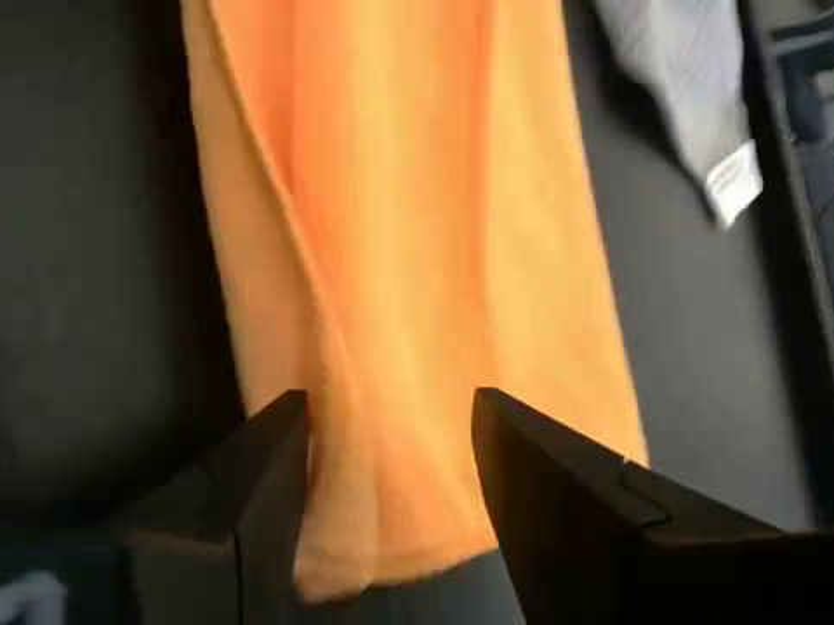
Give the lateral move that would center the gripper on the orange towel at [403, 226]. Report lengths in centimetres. right by 0.6 cm
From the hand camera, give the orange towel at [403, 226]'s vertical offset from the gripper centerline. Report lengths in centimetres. up by 2.8 cm
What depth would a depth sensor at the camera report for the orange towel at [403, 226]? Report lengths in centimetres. about 13.7 cm
